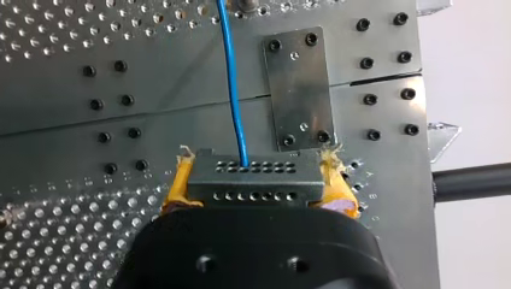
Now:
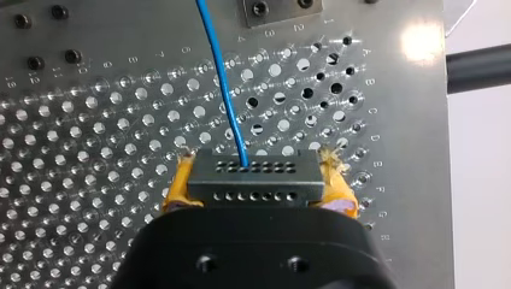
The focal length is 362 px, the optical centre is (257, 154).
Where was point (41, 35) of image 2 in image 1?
[117, 147]
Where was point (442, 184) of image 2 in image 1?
[432, 276]
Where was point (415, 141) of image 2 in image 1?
[409, 240]
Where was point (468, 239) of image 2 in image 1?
out of view
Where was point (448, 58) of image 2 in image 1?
[435, 174]
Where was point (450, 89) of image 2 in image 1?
[437, 198]
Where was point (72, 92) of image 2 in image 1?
[137, 190]
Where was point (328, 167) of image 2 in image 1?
on the gripper
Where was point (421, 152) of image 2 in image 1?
[414, 249]
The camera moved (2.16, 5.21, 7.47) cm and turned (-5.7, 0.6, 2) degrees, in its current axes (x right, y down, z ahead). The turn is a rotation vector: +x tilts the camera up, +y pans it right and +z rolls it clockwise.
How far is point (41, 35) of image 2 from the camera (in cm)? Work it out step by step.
Same point in image 1: (117, 147)
Lens distortion: small
Without the rotation = (117, 147) rotated by (5.7, -0.6, -2) degrees = (111, 116)
Disparity in y = 116 - 35 = 81 px
Pixels from centre = 116 - 154 = -38 px
Depth = (focal length * move down - pixels from centre * move ahead) / disparity = (362 * 5.21 - (-38) * 7.47) / 81 = (1886.02 - (-283.86)) / 81 = 2169.88 / 81 = 26.8 cm
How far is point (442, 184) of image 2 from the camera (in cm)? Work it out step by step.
Same point in image 1: (432, 276)
Lens distortion: small
Without the rotation = (432, 276) rotated by (5.7, -0.6, -2) degrees = (426, 231)
Disparity in y = 231 - 184 = 47 px
Pixels from centre = 231 - 154 = 77 px
Depth = (focal length * move down - pixels from centre * move ahead) / disparity = (362 * 5.21 - 77 * 7.47) / 47 = (1886.02 - 575.19) / 47 = 1310.83 / 47 = 27.9 cm
